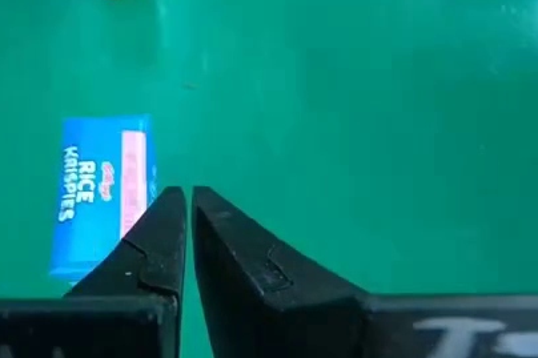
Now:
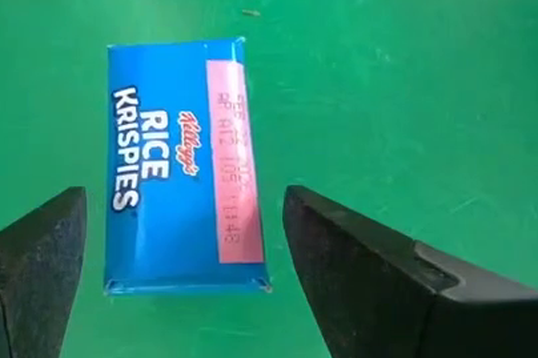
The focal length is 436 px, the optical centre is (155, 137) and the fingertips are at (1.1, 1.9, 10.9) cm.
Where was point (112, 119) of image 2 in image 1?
[61, 165]
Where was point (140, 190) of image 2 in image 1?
[75, 210]
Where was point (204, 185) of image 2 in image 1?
[114, 207]
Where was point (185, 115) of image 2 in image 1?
[106, 164]
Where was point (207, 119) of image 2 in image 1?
[119, 167]
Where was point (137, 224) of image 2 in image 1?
[72, 230]
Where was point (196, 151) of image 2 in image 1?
[111, 186]
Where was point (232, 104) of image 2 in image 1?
[136, 158]
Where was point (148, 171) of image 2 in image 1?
[81, 197]
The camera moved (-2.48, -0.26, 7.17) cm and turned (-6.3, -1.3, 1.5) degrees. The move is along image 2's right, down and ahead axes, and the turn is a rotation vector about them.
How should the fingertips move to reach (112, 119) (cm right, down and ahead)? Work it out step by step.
In image 1: (61, 165)
Lens distortion: small
With the camera's turn undone = (61, 165) rotated by (6.3, 1.3, -1.5) degrees = (72, 119)
Parallax in x = 72 - 112 = -40 px
Pixels from centre = 72 - 155 = -83 px
Depth = (focal length × move right - pixels from centre × move ahead) / parallax = (436 × (-2.48) - (-83) × 7.17) / (-40) = (-1081.28 - (-595.11)) / (-40) = -486.17 / (-40) = 12.2 cm
Right of the camera = (x - centre x) × depth / focal length = (112 - 155) × 12.2 / 436 = -1.2 cm
Down from the camera = (y - centre y) × depth / focal length = (119 - 137) × 12.2 / 436 = -0.5 cm
From the fingertips = (right, down, depth) - fingertips = (-1.2, -0.5, 12.2) - (1.1, 1.9, 10.9) = (-2.3, -2.4, 1.3) cm
Is that point where the fingertips would close? no
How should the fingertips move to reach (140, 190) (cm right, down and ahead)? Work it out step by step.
In image 1: (75, 210)
Lens distortion: small
With the camera's turn undone = (75, 210) rotated by (6.3, 1.3, -1.5) degrees = (87, 163)
Parallax in x = 87 - 140 = -53 px
Pixels from centre = 87 - 155 = -68 px
Depth = (focal length × move right - pixels from centre × move ahead) / parallax = (436 × (-2.48) - (-68) × 7.17) / (-53) = (-1081.28 - (-487.56)) / (-53) = -593.72 / (-53) = 11.2 cm
Right of the camera = (x - centre x) × depth / focal length = (140 - 155) × 11.2 / 436 = -0.4 cm
Down from the camera = (y - centre y) × depth / focal length = (190 - 137) × 11.2 / 436 = 1.4 cm
From the fingertips = (right, down, depth) - fingertips = (-0.4, 1.4, 11.2) - (1.1, 1.9, 10.9) = (-1.5, -0.5, 0.3) cm
Is that point where the fingertips would close? yes
